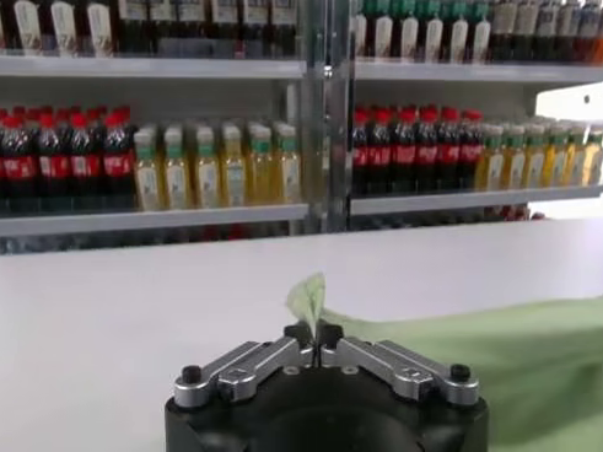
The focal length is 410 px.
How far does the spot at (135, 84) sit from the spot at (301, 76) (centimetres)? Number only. 53.6
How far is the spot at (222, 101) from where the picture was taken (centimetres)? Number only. 130.1
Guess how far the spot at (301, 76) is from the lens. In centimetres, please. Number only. 101.4
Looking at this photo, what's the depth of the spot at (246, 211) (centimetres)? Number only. 104.0
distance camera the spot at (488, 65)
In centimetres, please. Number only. 113.4
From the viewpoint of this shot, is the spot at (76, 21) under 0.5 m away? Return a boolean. False
